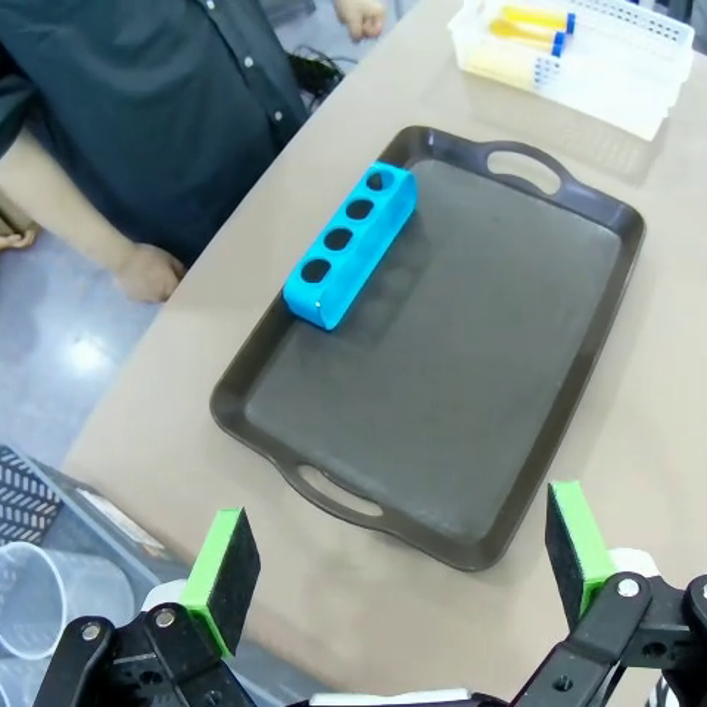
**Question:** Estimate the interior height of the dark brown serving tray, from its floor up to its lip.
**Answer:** 2.5 centimeters

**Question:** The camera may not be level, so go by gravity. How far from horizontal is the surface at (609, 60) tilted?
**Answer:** 4°

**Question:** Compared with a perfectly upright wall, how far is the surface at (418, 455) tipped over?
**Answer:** 89°

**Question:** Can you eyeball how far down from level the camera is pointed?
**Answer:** 66°

